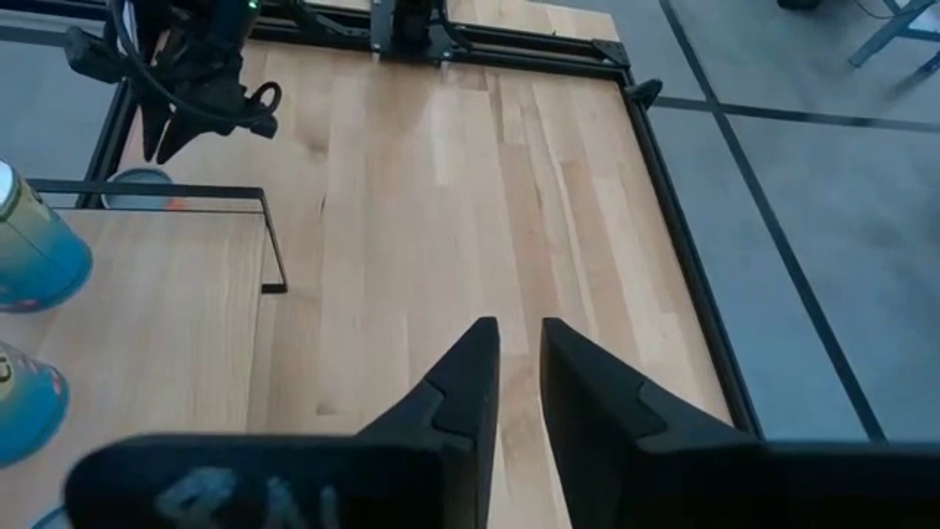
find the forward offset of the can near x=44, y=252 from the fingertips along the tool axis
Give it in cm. 18.6 cm
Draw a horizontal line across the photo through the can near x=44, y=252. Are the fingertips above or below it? below
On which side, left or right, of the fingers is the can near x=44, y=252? left
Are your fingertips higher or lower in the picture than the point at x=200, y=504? higher
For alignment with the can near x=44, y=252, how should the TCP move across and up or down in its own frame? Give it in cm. left by 28.2 cm, down by 4.4 cm
